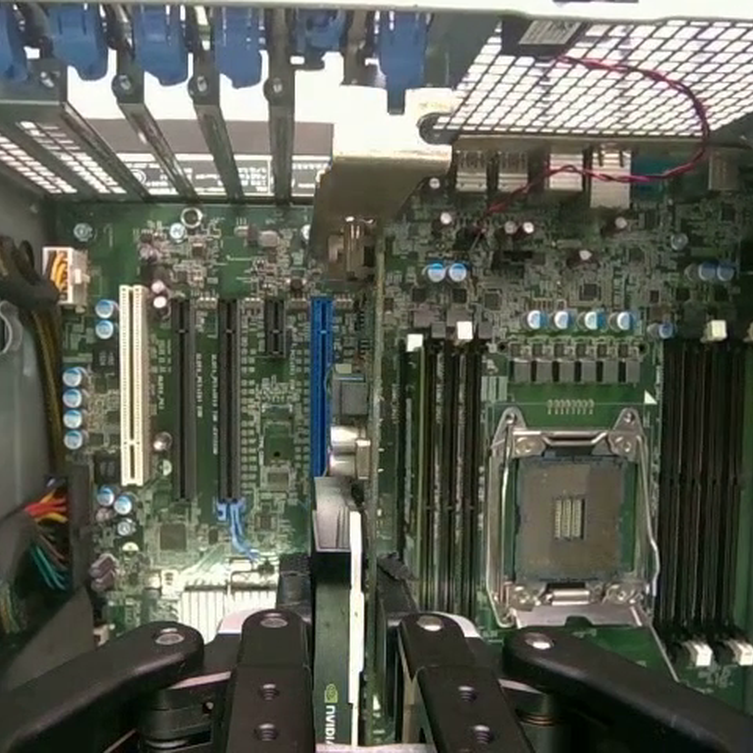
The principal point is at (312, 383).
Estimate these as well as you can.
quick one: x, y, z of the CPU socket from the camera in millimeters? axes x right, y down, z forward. (120, 74, 286)
